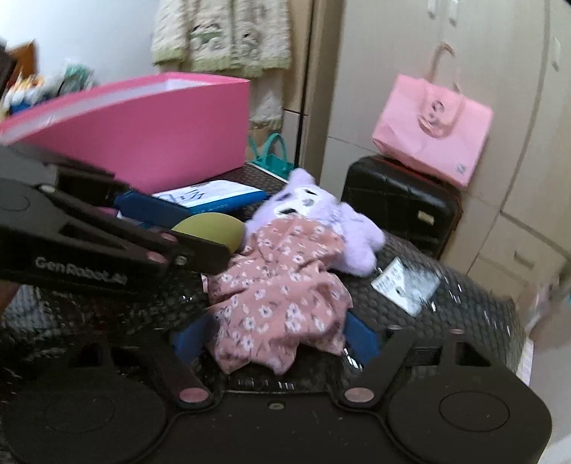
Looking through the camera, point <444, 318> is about 17.3cm away.
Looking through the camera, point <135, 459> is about 3.1cm away.
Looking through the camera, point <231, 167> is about 33.4cm away.
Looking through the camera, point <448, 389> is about 4.9cm away.
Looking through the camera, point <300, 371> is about 13.9cm away.
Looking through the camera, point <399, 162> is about 80.5cm away.
